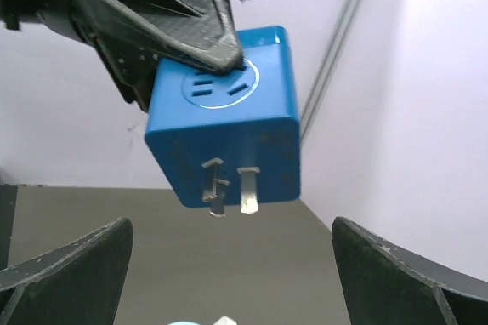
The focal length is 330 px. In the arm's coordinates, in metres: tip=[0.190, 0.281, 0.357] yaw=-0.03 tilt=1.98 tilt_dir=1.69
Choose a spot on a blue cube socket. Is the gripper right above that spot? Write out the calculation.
Blue cube socket: pixel (222, 139)
Where the gripper would land: (232, 227)
Gap right in the image ≈ -0.017 m
Gap up in the image ≈ -0.007 m (measured in the arm's xy plane; from this camera angle, the point appears above the landing spot)
Image right, in the arm's axes = (cos(yaw), sin(yaw)) = (cos(-0.03), sin(-0.03)) = (1.000, -0.030)
Image up, in the arm's axes = (-sin(yaw), cos(yaw)) = (0.030, 1.000)
Move = gap right × image right + gap up × image up = -0.017 × (1.000, -0.030) + (-0.007) × (0.030, 1.000) = (-0.017, -0.006) m
Target = tip + move = (0.190, 0.281) + (-0.017, -0.006) = (0.173, 0.275) m
Length of the move = √((-0.017)² + (-0.006)²) = 0.018 m
Lined up (within 0.02 m)? 0.018 < 0.02, so yes
